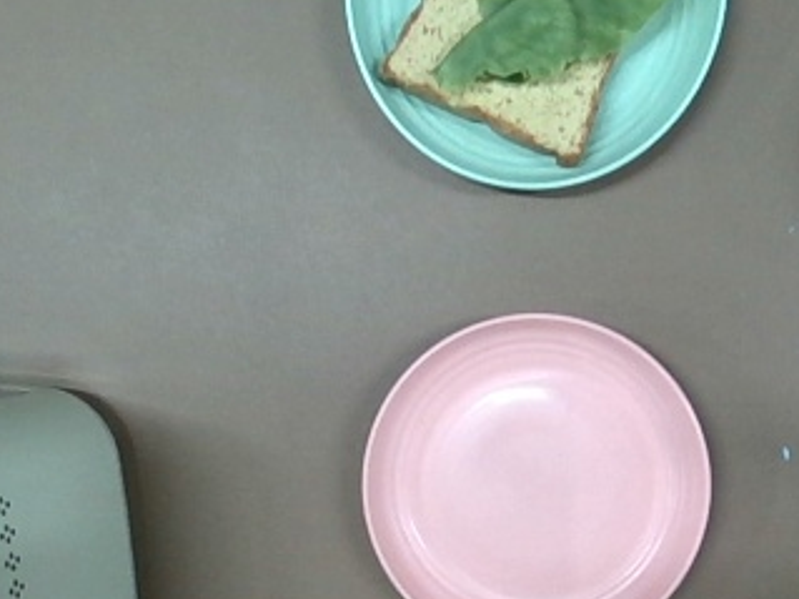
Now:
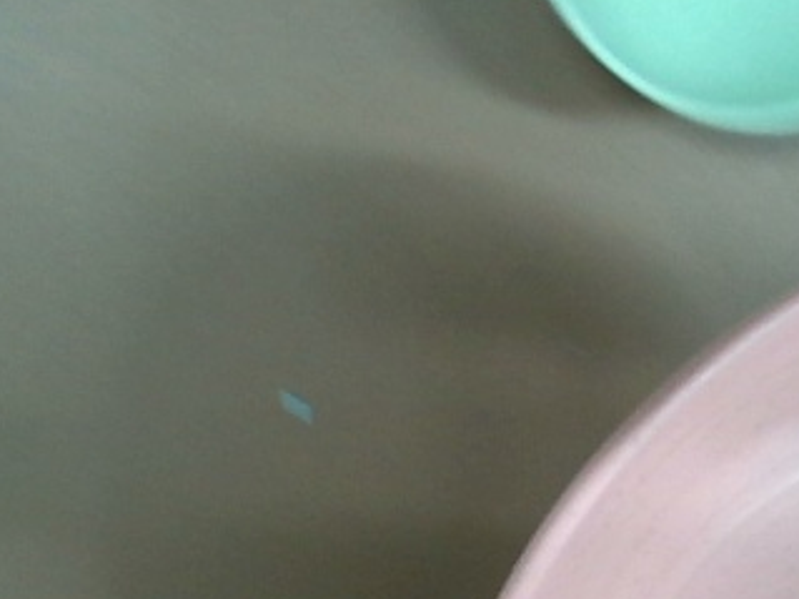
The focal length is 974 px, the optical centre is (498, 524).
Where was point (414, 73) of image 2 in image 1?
out of view
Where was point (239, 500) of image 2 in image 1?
[754, 510]
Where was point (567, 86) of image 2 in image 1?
out of view
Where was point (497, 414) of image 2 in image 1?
out of view
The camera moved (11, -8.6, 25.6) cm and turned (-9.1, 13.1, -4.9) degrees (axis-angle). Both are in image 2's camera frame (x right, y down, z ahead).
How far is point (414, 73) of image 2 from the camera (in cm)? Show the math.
Match in image 1: out of view, so can't triangulate
Depth ≈ 28.9 cm
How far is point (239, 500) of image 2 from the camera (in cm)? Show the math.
Match in image 1: (754, 510)
Lens distortion: small
Corrected for the turn = (754, 510) rotated by (9.1, -13.1, 4.9) degrees = (534, 368)
Shift in x = 534 − 239 = 295 px
Pixels from centre = 534 − 498 = 36 px
Depth = (focal length × move right − pixels from centre × move ahead) ÷ shift = (974 × 11 − 36 × 25.6) ÷ 295 = (10714 − 921.6) ÷ 295 = 9792.4 ÷ 295 = 33.2 cm
